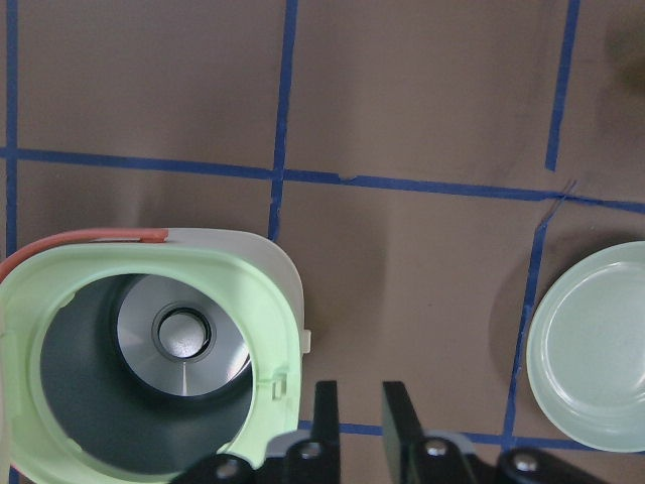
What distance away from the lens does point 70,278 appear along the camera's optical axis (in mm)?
271

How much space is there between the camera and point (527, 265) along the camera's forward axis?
43.1 centimetres

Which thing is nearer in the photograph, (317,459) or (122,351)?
(317,459)

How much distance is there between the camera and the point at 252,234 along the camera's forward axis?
403 mm

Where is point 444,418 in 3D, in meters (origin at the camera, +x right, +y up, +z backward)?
(0.113, -0.175, -0.452)

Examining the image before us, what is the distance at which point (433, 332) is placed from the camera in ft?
1.443

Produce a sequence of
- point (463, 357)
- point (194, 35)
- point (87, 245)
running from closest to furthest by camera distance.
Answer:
point (87, 245)
point (194, 35)
point (463, 357)

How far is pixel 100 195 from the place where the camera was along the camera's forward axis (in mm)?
421

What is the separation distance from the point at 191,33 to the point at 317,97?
0.121m

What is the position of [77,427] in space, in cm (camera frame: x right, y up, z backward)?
(-16.9, -12.6, -31.1)

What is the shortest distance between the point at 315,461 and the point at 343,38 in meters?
0.370

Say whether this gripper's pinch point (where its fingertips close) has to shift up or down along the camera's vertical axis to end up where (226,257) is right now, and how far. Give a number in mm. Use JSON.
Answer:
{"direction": "up", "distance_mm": 49}

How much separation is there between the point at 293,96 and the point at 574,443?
0.428 metres

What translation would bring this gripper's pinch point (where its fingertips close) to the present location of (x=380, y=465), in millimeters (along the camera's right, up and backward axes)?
(40, -163, -298)

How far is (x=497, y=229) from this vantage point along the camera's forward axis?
427 mm

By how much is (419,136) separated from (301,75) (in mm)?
117

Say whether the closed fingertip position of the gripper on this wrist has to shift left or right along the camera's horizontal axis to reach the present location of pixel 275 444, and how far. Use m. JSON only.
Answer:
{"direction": "left", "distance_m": 0.026}

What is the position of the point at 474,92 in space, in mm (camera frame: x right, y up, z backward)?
(128, 129, -409)

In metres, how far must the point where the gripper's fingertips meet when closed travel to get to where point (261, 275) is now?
0.128

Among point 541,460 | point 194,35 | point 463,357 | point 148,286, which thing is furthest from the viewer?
point 463,357

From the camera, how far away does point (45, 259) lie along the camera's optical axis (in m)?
0.262

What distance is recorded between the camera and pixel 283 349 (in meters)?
0.278

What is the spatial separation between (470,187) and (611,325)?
186mm

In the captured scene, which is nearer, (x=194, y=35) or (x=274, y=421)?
(x=274, y=421)

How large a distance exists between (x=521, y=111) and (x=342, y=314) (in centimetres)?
24.3

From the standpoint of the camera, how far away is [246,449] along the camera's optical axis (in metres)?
0.281

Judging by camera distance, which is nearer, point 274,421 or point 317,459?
point 317,459
